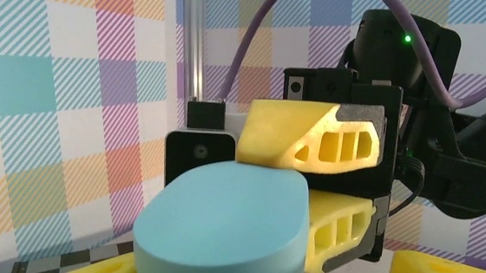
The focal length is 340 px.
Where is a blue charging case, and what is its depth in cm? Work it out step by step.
Position in the image: (220, 237)
Opposite edges: (134, 254), (305, 254)
Apparent size = 305 − 134 = 171 px
Real size ≈ 3.6 cm
Depth = focal length × real size / apparent size = 340 × 3.6 / 171 = 7.2 cm
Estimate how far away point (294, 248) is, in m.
0.07
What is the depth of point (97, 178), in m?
0.65
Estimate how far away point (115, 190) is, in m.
0.70
